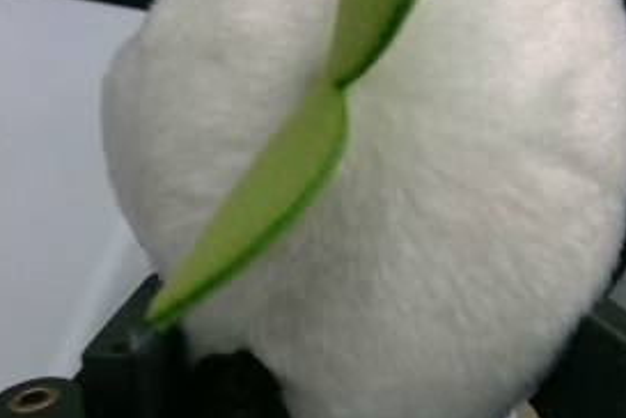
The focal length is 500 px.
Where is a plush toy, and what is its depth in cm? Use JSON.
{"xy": [372, 136], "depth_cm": 6.4}
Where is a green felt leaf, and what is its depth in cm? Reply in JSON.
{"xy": [285, 177], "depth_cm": 6.2}
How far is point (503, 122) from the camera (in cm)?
6.5
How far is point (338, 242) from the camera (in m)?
0.067
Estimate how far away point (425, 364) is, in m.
0.068
